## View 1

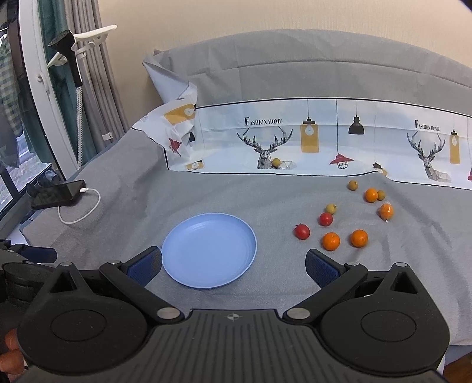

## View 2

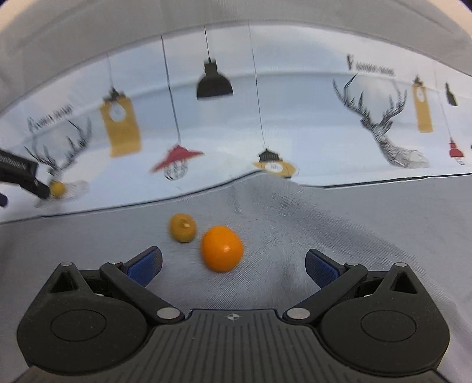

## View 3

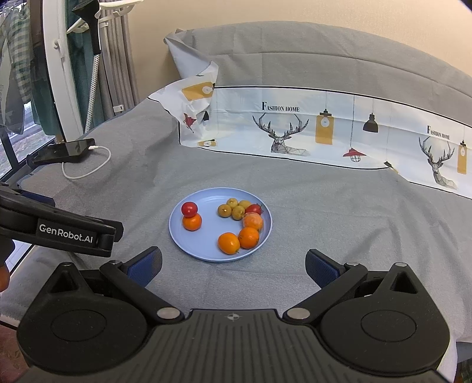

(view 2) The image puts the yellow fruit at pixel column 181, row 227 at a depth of 0.19 meters.
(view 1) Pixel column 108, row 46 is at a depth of 0.81 meters.
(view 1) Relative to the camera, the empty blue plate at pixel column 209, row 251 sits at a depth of 0.45 meters.
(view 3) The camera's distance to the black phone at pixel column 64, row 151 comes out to 0.36 meters.
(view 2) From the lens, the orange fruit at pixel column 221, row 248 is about 0.17 meters away.
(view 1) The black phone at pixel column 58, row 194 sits 0.39 meters from the camera.
